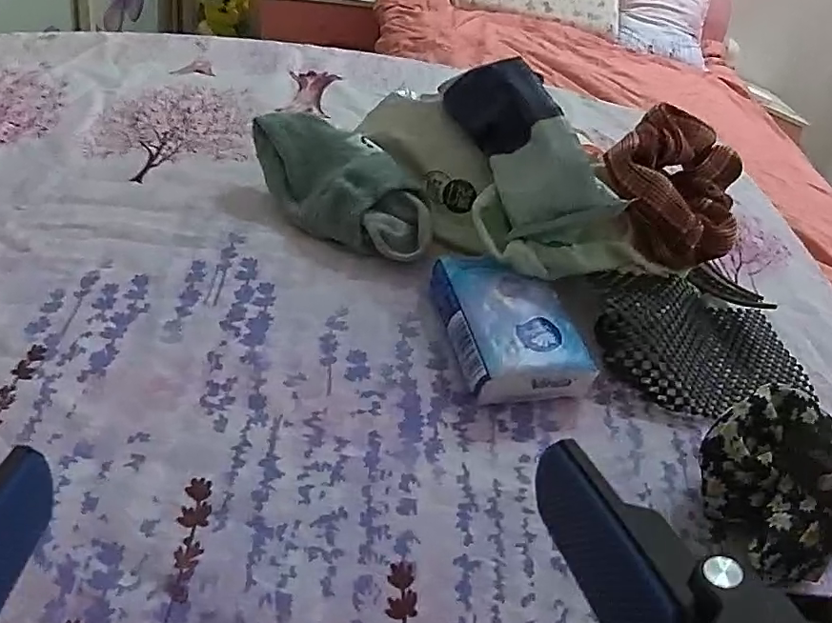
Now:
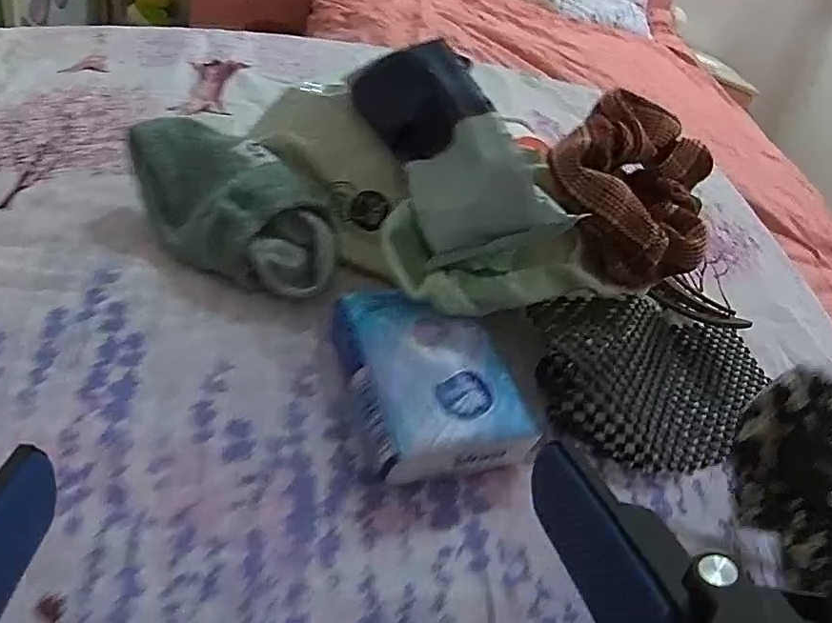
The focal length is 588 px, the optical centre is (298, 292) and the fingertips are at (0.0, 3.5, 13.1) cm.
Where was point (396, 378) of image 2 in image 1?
[485, 319]
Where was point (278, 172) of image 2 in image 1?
[385, 160]
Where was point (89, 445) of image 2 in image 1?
[231, 364]
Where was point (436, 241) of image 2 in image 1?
[515, 216]
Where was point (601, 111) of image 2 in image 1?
[649, 120]
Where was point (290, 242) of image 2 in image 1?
[395, 217]
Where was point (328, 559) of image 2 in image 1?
[432, 457]
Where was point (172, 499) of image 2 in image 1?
[305, 406]
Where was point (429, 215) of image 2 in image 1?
[510, 196]
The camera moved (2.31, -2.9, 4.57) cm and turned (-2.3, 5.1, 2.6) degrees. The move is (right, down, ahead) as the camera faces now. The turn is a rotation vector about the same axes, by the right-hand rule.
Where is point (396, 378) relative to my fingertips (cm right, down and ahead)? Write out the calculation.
In image 1: (485, 319)
Lens distortion: small
Corrected for the turn = (485, 319) rotated by (2.3, -5.1, -2.6) degrees = (429, 288)
Shift in y = 288 - 378 = -90 px
Pixels from centre = 288 - 292 = -4 px
Depth = (focal length * move down - pixels from centre * move ahead) / shift = (588 * (-2.9) - (-4) * 4.57) / (-90) = (-1705.2 - (-18.28)) / (-90) = -1686.92 / (-90) = 18.7 cm
Right of the camera = (x - centre x) * depth / focal length = (396 - 298) * 18.7 / 588 = 3.1 cm
Down from the camera = (y - centre y) * depth / focal length = (378 - 292) * 18.7 / 588 = 2.7 cm
Offset = (right, down, depth) - fingertips = (3.1, 2.7, 18.7) - (0.0, 3.5, 13.1) = (3.1, -0.8, 5.6) cm
Between the fingers? no
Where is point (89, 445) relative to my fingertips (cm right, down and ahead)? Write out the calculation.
In image 1: (231, 364)
Lens distortion: too large to triangulate
Depth by eye: about 17.5 cm
Right of the camera: about -6.7 cm
Down from the camera: about 4.9 cm
Offset = (right, down, depth) - fingertips = (-6.7, 4.9, 17.5) - (0.0, 3.5, 13.1) = (-6.7, 1.4, 4.4) cm
Between the fingers? no
